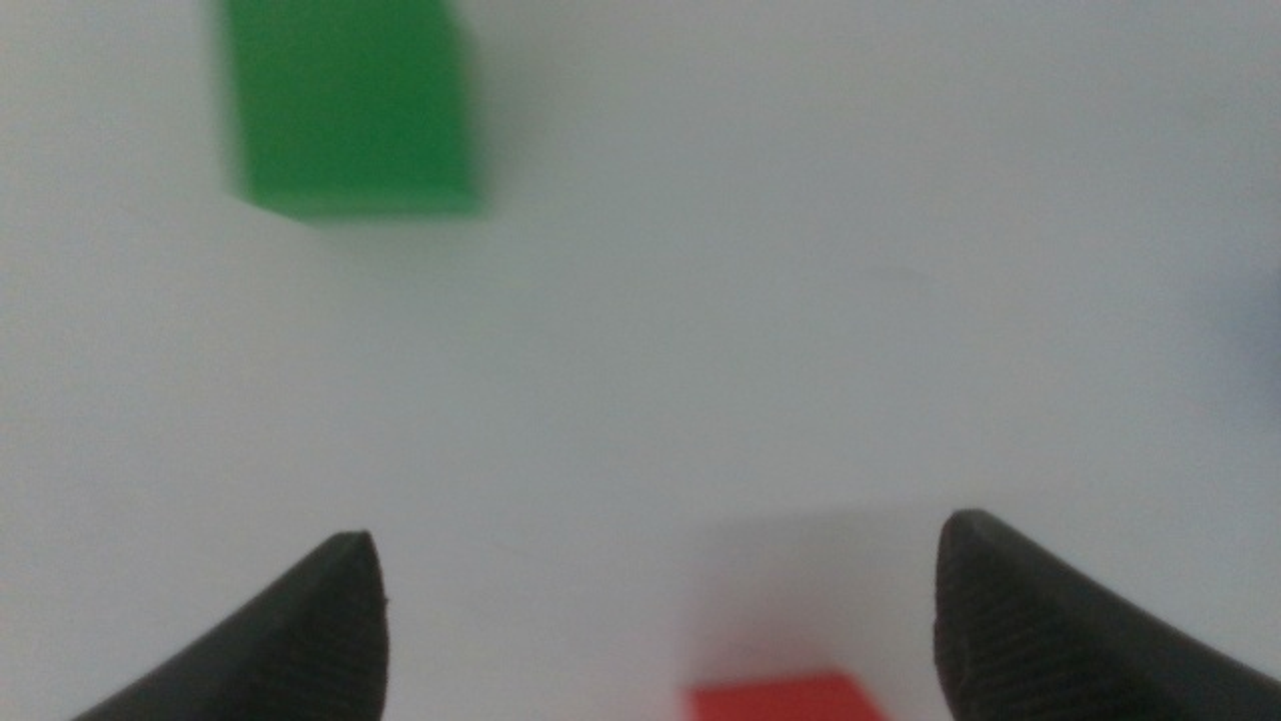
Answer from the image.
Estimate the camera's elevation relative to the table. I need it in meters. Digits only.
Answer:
0.261
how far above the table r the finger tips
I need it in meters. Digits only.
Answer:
0.144
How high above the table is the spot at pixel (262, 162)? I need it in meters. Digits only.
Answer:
0.051
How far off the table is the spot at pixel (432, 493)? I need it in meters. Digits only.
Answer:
0.000
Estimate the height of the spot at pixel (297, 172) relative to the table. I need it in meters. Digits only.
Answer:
0.051
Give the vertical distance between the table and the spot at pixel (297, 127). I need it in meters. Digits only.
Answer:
0.051
